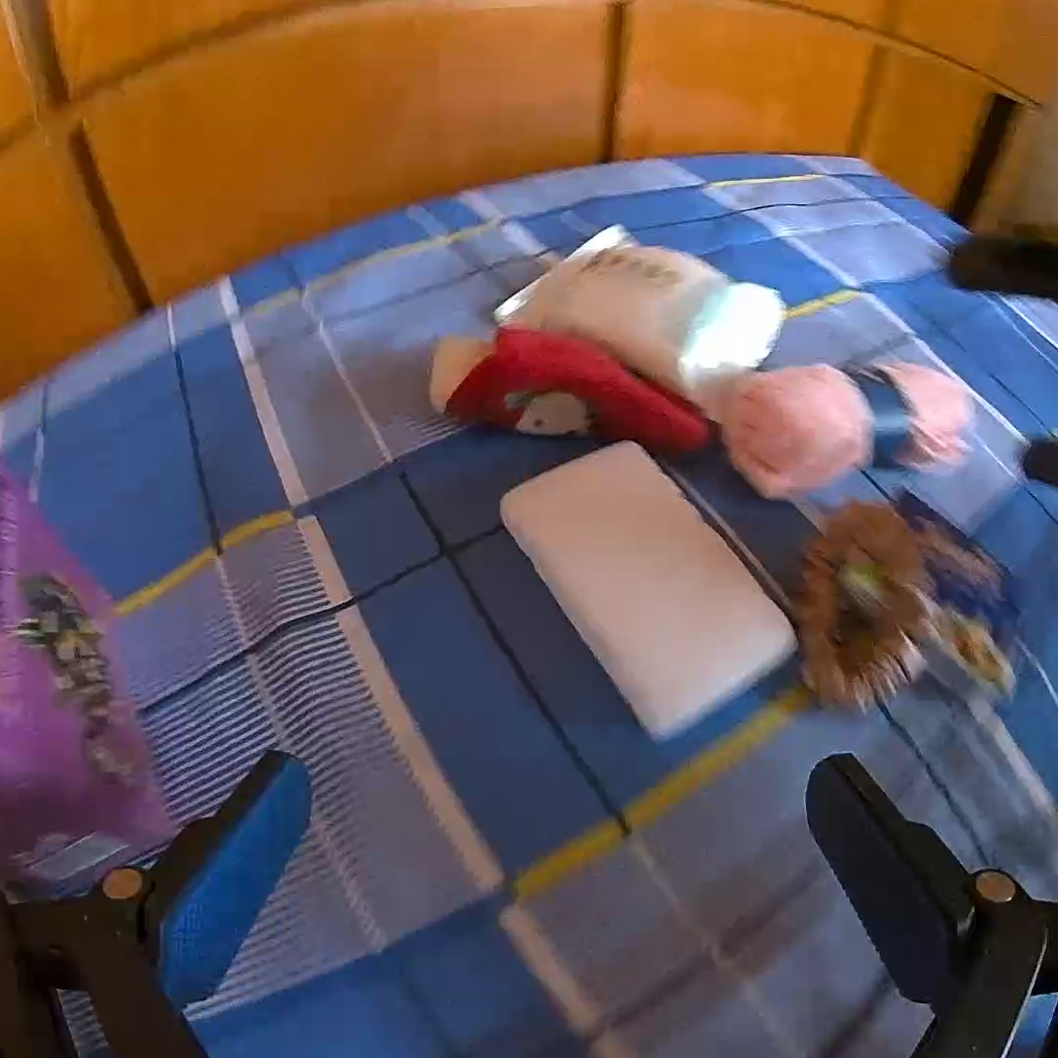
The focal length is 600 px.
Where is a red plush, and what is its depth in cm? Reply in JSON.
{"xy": [538, 381], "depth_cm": 21.2}
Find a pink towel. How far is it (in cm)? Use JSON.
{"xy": [796, 425], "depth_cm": 20.3}
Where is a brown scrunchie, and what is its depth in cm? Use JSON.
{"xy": [862, 574], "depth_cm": 17.4}
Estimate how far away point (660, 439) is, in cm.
22.0
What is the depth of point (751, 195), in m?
0.377
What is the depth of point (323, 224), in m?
0.340
